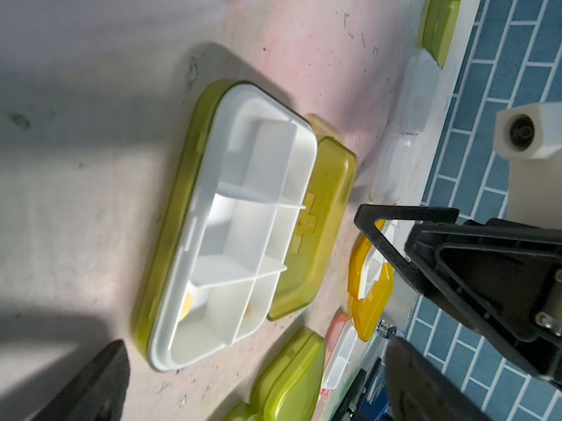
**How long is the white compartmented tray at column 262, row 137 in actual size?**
0.09 m

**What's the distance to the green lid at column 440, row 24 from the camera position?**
0.30 m

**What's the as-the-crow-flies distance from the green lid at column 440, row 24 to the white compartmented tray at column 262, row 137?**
0.29 m

